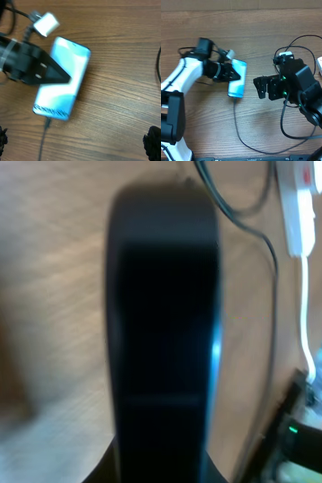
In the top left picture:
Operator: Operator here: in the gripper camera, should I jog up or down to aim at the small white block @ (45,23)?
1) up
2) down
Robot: 1) up
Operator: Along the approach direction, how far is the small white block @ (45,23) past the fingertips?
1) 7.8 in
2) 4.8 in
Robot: 1) 7.8 in
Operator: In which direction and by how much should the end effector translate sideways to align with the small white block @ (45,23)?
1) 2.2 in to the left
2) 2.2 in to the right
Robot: 1) 2.2 in to the left
